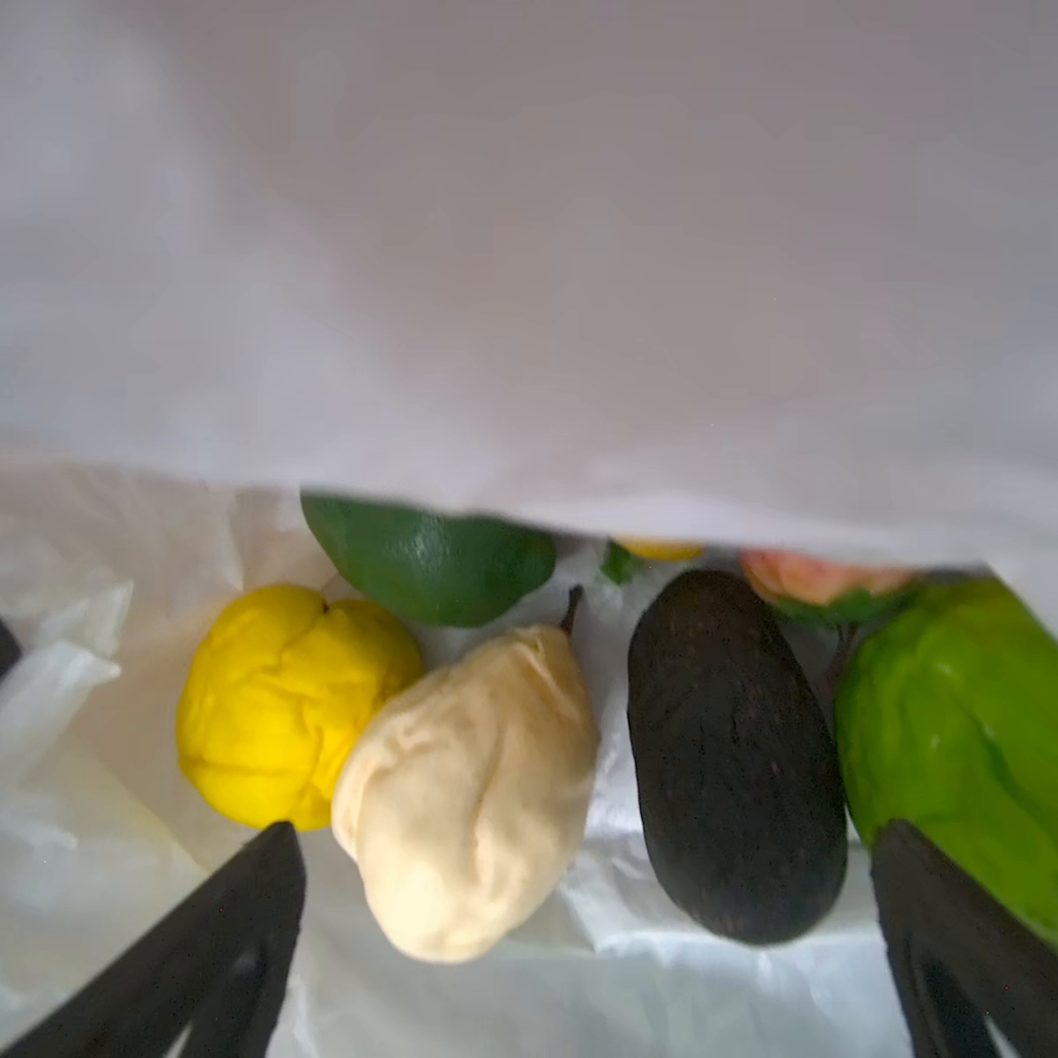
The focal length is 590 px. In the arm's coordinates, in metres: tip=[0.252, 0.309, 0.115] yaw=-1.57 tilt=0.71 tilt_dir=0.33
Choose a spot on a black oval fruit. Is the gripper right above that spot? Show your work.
Black oval fruit: pixel (735, 762)
Going straight down, the gripper lands at: (651, 789)
Gap right in the picture ≈ 0.021 m
Gap up in the picture ≈ 0.007 m
Picture right, in the arm's axes = (cos(yaw), sin(yaw)) = (cos(-1.57), sin(-1.57)) = (0.001, -1.000)
Picture up, in the arm's axes = (-sin(yaw), cos(yaw)) = (1.000, 0.001)
Move = gap right * picture right + gap up * picture up = 0.021 * (0.001, -1.000) + 0.007 * (1.000, 0.001) = (0.007, -0.021) m
New position = tip + move = (0.252, 0.309) + (0.007, -0.021) = (0.259, 0.288) m
Distance to move = sqrt(0.007^2 + (-0.021)^2) = 0.022 m
Lined up (within 0.02 m)? 0.022 >= 0.02, so no
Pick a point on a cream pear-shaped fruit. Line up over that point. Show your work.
Cream pear-shaped fruit: pixel (471, 797)
Going straight down, the gripper lands at: (651, 789)
Gap right in the picture ≈ -0.040 m
Gap up in the picture ≈ -0.002 m
Picture right, in the arm's axes = (cos(yaw), sin(yaw)) = (cos(-1.57), sin(-1.57)) = (0.001, -1.000)
Picture up, in the arm's axes = (-sin(yaw), cos(yaw)) = (1.000, 0.001)
Move = gap right * picture right + gap up * picture up = -0.040 * (0.001, -1.000) + (-0.002) * (1.000, 0.001) = (-0.002, 0.040) m
New position = tip + move = (0.252, 0.309) + (-0.002, 0.040) = (0.250, 0.349) m
Distance to move = sqrt((-0.002)^2 + 0.040^2) = 0.040 m
Lined up to begin with (within 0.02 m)? 0.040 >= 0.02, so no
